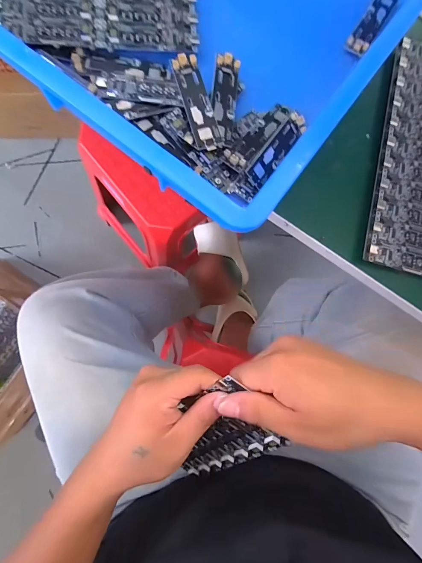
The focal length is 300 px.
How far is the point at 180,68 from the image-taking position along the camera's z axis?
0.274 meters

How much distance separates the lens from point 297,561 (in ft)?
0.818

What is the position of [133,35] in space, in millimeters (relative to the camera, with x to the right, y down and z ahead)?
(-73, -233, 283)

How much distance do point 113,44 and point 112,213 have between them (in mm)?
601

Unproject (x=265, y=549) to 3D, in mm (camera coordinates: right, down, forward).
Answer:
(47, 230, 257)

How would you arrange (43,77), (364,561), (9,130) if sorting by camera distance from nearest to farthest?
1. (43,77)
2. (364,561)
3. (9,130)

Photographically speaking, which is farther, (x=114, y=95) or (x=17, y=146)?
(x=17, y=146)

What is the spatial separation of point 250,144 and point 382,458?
418mm

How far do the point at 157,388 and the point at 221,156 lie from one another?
0.216m

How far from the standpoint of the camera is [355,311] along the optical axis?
0.432m

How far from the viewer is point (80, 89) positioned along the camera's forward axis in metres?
0.222

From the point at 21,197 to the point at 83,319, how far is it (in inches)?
30.55

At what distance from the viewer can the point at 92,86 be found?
0.274m

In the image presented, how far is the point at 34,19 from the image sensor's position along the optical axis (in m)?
0.272

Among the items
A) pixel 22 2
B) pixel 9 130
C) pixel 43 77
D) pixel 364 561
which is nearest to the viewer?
pixel 43 77

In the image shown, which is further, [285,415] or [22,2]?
[22,2]

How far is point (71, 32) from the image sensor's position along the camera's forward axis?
0.276 meters

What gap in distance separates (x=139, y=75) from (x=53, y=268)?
87.5 centimetres

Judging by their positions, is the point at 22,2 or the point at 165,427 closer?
the point at 165,427

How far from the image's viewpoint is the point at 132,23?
285 millimetres

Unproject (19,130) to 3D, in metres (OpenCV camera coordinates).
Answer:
(-0.602, -0.476, 0.945)

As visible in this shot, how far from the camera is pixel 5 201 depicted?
100.3 centimetres

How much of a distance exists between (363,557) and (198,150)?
0.371 metres
